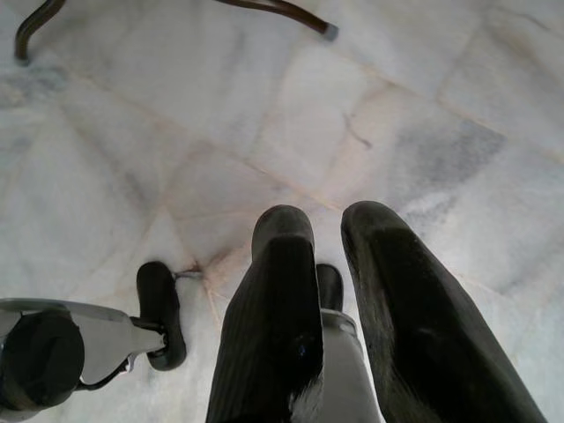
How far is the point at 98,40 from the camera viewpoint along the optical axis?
719 mm

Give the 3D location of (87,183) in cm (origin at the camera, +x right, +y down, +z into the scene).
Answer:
(-37.6, -4.9, 68.3)

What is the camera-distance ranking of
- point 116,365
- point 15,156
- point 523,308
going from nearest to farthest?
point 116,365, point 523,308, point 15,156

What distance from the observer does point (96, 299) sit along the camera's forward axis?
667mm

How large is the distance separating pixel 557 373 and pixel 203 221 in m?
0.669

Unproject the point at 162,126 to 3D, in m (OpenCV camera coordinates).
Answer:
(-0.229, -0.158, 0.679)

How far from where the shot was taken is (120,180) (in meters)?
0.677

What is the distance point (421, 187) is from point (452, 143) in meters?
0.097

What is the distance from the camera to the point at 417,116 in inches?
25.28

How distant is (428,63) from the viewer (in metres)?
0.647

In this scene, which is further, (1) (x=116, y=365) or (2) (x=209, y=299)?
(2) (x=209, y=299)

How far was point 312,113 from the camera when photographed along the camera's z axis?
2.154 ft

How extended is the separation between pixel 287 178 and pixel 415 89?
0.285 m

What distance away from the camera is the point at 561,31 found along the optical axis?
0.631 m

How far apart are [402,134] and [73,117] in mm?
633

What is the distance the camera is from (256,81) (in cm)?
66.9

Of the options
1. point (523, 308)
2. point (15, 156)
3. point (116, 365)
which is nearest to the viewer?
point (116, 365)

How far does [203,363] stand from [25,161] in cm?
52.5

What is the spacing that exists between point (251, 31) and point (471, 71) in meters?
0.413

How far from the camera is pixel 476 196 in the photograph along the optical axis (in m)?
0.627

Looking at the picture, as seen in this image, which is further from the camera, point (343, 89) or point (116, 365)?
point (343, 89)

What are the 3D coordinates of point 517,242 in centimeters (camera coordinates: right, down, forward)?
(41.2, 5.9, 61.7)
